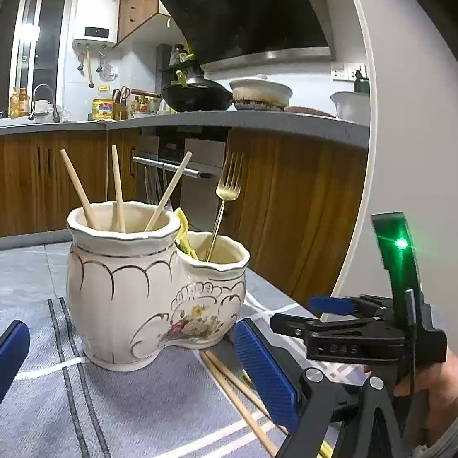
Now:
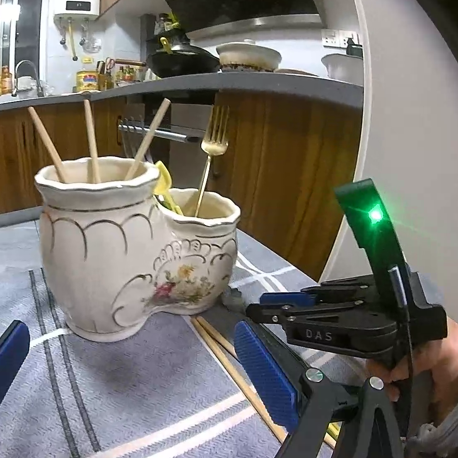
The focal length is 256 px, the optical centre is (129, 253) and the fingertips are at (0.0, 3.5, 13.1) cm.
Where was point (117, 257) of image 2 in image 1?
[140, 298]
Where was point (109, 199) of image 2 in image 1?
[136, 248]
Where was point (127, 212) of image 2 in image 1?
[151, 259]
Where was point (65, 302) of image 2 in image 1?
[87, 334]
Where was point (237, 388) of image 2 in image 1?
[240, 416]
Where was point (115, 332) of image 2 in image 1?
[130, 363]
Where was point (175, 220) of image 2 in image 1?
[191, 265]
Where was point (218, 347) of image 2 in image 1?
[224, 378]
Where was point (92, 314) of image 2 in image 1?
[112, 346]
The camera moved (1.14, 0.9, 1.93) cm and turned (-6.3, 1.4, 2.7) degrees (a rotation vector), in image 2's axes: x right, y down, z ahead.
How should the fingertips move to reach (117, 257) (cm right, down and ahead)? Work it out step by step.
Match in image 1: (140, 298)
Lens distortion: small
Corrected for the turn = (140, 298) rotated by (6.3, -1.4, -2.7) degrees = (135, 269)
Disparity in x = 135 - 117 = 18 px
Pixels from centre = 135 - 129 = 6 px
Depth = (focal length * move right - pixels from centre * move ahead) / disparity = (256 * 1.14 - 6 * 1.93) / 18 = (291.84 - 11.58) / 18 = 280.26 / 18 = 15.6 cm
Right of the camera = (x - centre x) * depth / focal length = (117 - 129) * 15.6 / 256 = -0.7 cm
Down from the camera = (y - centre y) * depth / focal length = (257 - 253) * 15.6 / 256 = 0.2 cm
Offset = (right, down, depth) - fingertips = (-0.7, 0.2, 15.6) - (0.0, 3.5, 13.1) = (-0.7, -3.3, 2.5) cm
Between the fingers? no
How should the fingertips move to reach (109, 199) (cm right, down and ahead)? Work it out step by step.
Match in image 1: (136, 248)
Lens distortion: small
Corrected for the turn = (136, 248) rotated by (6.3, -1.4, -2.7) degrees = (129, 220)
Disparity in y = 220 - 199 = 21 px
Pixels from centre = 220 - 253 = -33 px
Depth = (focal length * move down - pixels from centre * move ahead) / disparity = (256 * 0.9 - (-33) * 1.93) / 21 = (230.4 - (-63.69)) / 21 = 294.09 / 21 = 14.0 cm
Right of the camera = (x - centre x) * depth / focal length = (109 - 129) * 14.0 / 256 = -1.1 cm
Down from the camera = (y - centre y) * depth / focal length = (199 - 253) * 14.0 / 256 = -3.0 cm
Offset = (right, down, depth) - fingertips = (-1.1, -3.0, 14.0) - (0.0, 3.5, 13.1) = (-1.1, -6.5, 0.9) cm
Between the fingers? no
